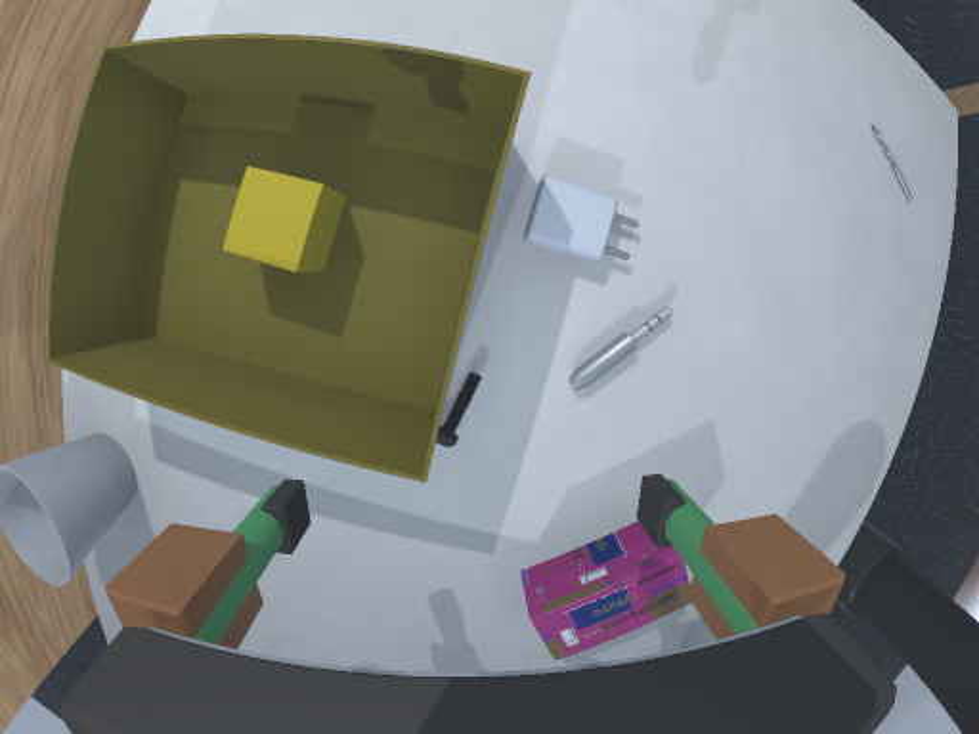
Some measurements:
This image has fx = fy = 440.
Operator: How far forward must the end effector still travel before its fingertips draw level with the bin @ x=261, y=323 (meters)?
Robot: 0.117 meters.
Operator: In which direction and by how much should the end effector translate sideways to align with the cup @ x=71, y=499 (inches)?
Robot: I'd say 9.6 inches to the left.
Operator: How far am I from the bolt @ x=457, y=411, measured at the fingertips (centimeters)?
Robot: Roughly 11.3 centimeters.
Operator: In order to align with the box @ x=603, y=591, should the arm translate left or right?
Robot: Easy: right.
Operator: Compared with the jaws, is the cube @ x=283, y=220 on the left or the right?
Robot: Going by the photo, left.
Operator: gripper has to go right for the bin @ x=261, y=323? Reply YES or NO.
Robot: NO
